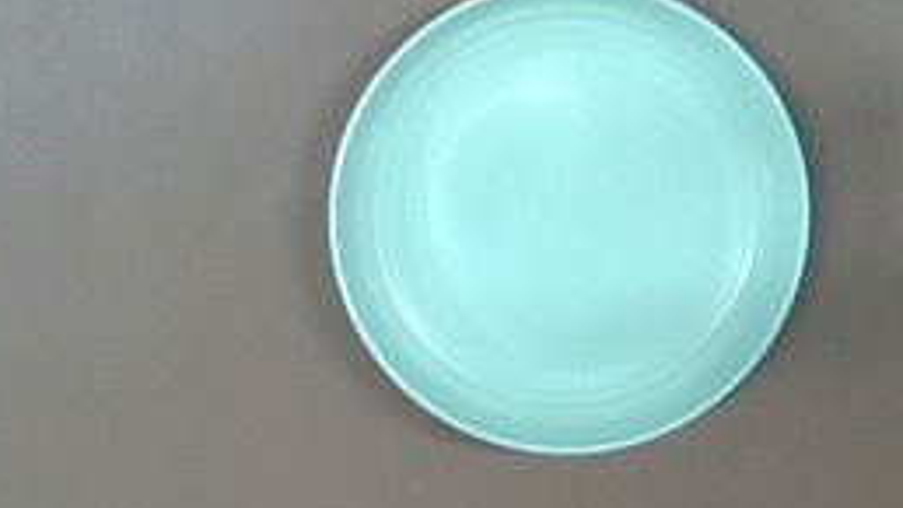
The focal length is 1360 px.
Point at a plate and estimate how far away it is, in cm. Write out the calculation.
Pixel: (572, 176)
Opposite edges: (330, 215), (806, 215)
Apparent size = 806 − 330 = 476 px
Actual size ≈ 18.1 cm
Distance from the camera = focal length × actual size / apparent size = 1360 × 18.1 / 476 = 51.7 cm
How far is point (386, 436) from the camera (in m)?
0.550
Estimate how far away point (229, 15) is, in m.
0.525
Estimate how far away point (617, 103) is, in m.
0.523
